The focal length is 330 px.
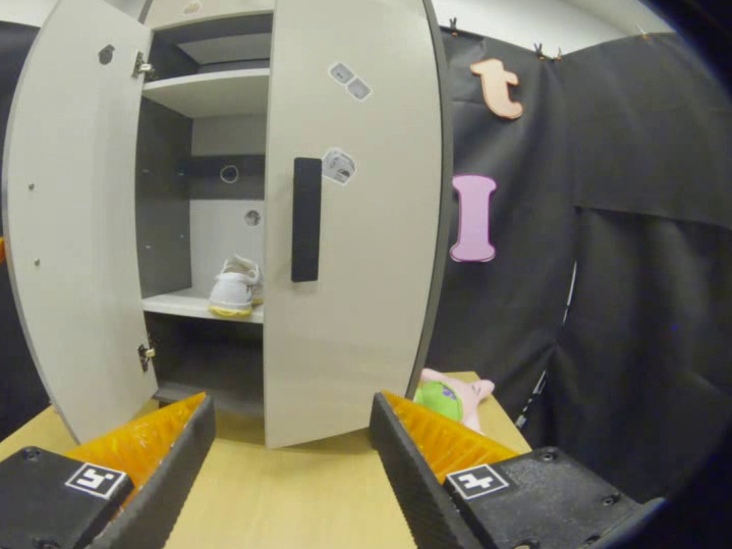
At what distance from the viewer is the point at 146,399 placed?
44.6 centimetres

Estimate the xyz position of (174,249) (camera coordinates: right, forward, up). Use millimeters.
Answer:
(-413, 620, 64)

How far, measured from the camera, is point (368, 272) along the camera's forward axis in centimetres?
43.5

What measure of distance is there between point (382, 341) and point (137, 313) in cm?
40.5

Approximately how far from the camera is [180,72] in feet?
1.567

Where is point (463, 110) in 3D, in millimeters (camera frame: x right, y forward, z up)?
(359, 929, 602)

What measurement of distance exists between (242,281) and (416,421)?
15.34 inches

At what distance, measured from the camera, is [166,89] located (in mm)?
391

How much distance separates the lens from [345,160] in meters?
0.380

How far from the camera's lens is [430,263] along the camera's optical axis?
1.576 feet

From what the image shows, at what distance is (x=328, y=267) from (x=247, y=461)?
1.521 ft

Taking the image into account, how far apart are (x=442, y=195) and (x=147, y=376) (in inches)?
23.76

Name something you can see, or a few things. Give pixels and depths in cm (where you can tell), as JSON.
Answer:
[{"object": "black handle", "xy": [305, 218], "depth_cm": 35.3}, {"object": "table", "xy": [285, 520], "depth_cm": 37.7}, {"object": "grey shoe cabinet", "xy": [204, 1]}]

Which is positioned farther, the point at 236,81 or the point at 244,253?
the point at 244,253

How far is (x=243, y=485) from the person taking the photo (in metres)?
0.439

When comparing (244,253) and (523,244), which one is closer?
(244,253)

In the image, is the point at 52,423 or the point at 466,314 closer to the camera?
the point at 52,423

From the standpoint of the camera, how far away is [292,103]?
0.332 metres
